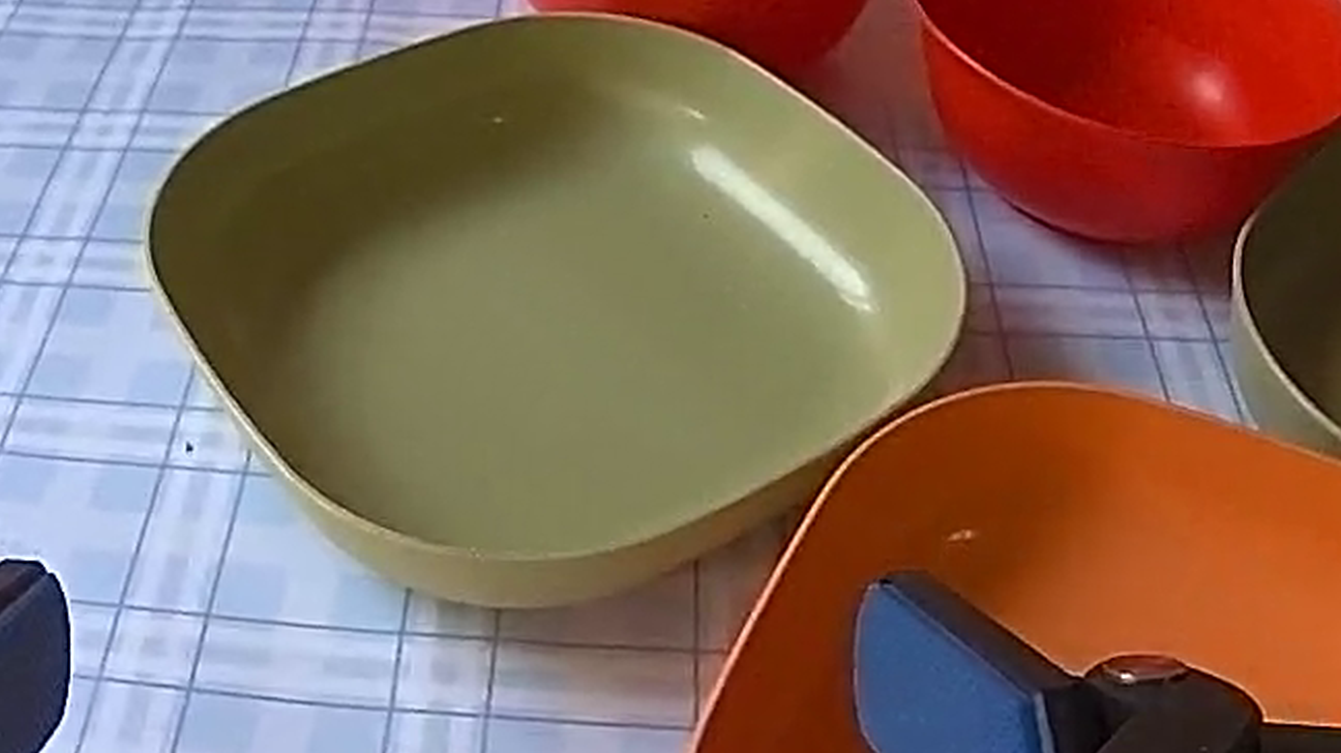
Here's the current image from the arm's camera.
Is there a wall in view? no
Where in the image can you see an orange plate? (1128, 603)
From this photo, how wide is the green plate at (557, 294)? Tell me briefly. Just about 13.7 centimeters.
